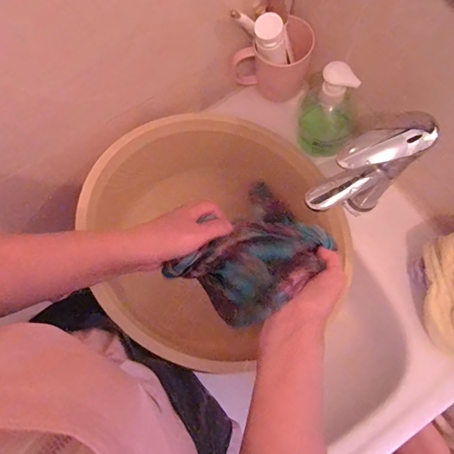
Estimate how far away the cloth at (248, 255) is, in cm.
38.7
